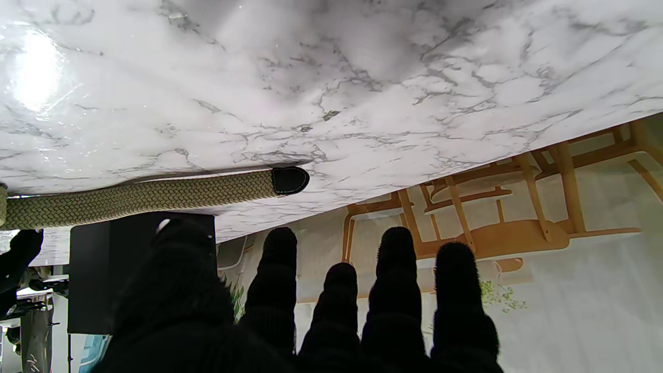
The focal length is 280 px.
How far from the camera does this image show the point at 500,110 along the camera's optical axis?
0.761 feet

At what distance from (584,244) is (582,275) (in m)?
0.05

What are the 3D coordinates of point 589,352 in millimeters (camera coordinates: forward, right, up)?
(416, 396, -231)

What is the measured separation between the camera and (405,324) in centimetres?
10.1

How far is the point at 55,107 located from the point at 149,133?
0.161ft

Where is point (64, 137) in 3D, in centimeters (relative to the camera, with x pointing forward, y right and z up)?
(18.1, -16.9, 4.0)

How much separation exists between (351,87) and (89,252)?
0.39m

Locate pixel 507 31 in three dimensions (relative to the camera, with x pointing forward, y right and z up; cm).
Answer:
(14.5, 9.4, 8.6)

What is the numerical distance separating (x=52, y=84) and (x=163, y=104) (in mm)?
48

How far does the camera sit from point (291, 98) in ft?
0.58

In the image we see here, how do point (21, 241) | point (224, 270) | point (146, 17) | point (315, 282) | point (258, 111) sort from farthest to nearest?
point (224, 270)
point (315, 282)
point (21, 241)
point (258, 111)
point (146, 17)

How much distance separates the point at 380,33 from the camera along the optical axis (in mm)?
135

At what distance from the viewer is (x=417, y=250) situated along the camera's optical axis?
573 mm

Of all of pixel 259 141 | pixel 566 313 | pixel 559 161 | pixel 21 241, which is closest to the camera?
pixel 259 141

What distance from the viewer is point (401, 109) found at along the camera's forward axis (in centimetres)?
20.9

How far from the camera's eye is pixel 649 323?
0.39 meters

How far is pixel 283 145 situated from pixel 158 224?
248 mm

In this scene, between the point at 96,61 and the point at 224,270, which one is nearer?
the point at 96,61

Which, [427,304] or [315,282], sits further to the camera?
[315,282]

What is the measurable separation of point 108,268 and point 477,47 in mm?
413

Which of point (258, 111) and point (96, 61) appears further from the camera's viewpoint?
point (258, 111)

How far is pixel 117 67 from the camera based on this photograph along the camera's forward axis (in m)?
0.13

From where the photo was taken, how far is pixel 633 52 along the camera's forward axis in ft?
0.58
